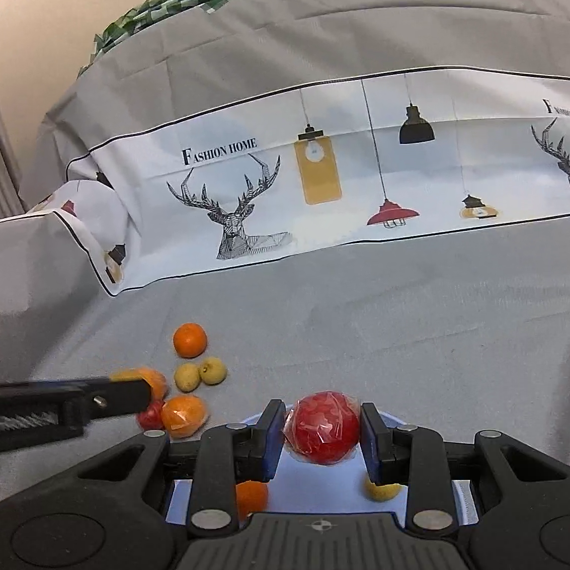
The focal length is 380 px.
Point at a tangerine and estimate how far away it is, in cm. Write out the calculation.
Pixel: (190, 337)
Opposite edges: (174, 348), (205, 332)
Apparent span = sqrt((205 - 174)**2 + (348 - 332)**2) = 35 px
Physical span ~ 3.8 cm
Depth = focal length * physical span / apparent span = 380 * 3.8 / 35 = 41.3 cm
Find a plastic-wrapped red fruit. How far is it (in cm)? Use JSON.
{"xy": [322, 428], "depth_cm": 13.0}
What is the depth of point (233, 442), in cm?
9.8
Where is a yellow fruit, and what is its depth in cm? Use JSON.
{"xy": [188, 379], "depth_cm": 34.5}
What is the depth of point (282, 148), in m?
0.565
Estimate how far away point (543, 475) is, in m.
0.068
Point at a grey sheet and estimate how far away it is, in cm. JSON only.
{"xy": [465, 333], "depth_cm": 34.6}
